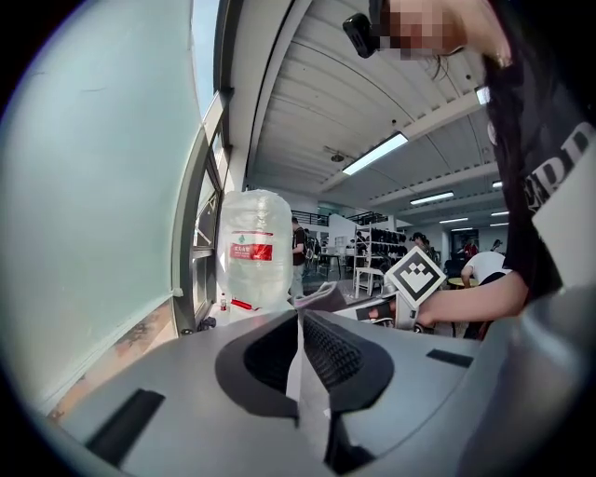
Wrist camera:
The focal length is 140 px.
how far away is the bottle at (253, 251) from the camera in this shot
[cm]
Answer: That's 46.9 centimetres.
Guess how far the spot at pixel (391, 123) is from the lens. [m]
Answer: Depth: 1.409 metres.
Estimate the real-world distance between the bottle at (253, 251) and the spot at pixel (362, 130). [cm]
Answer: Estimated: 230.0 centimetres.
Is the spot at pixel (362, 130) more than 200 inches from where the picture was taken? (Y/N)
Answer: N
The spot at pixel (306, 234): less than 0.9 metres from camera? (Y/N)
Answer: N
